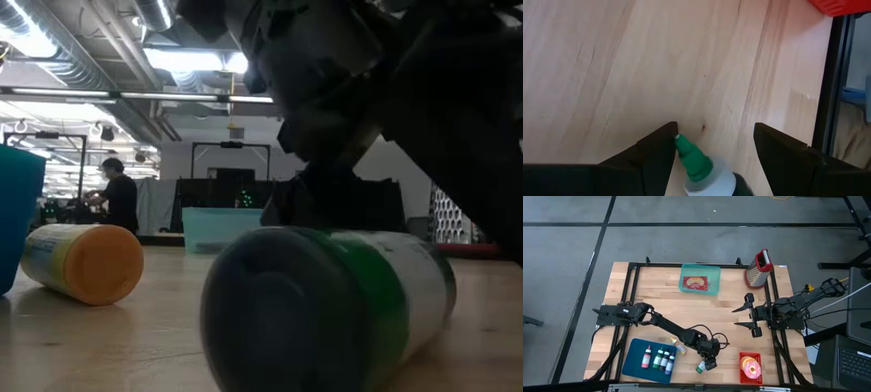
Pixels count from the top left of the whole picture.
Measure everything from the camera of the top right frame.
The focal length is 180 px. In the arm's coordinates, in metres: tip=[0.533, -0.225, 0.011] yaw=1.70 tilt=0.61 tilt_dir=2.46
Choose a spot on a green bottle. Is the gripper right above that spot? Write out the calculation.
Green bottle: pixel (705, 174)
Spot straight below the gripper: (703, 128)
Offset right in the picture: about -0.009 m
Offset up in the picture: about -0.024 m
Picture right, in the arm's axes = (cos(yaw), sin(yaw)) = (cos(1.70), sin(1.70)) = (-0.129, 0.992)
Picture up, in the arm's axes = (-sin(yaw), cos(yaw)) = (-0.992, -0.129)
Move = offset right * picture right + offset up * picture up = -0.009 * (-0.129, 0.992) + (-0.024) * (-0.992, -0.129) = (0.025, -0.006) m
New position = tip + move = (0.533, -0.225) + (0.025, -0.006) = (0.558, -0.231) m
Length of the move = sqrt(0.025^2 + (-0.006)^2) = 0.026 m
Lined up (within 0.02 m)? 0.026 >= 0.02, so no
